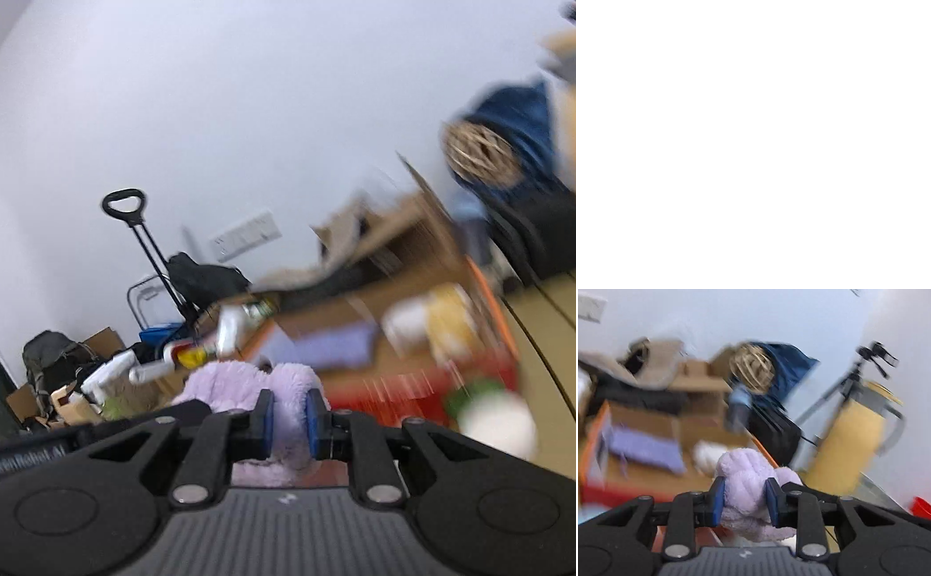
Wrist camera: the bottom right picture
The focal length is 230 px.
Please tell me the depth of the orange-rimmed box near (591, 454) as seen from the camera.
roughly 240 mm
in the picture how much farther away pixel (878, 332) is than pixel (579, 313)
roughly 1532 mm
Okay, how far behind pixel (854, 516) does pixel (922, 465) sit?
roughly 1590 mm
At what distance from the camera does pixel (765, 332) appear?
roughly 1020 mm
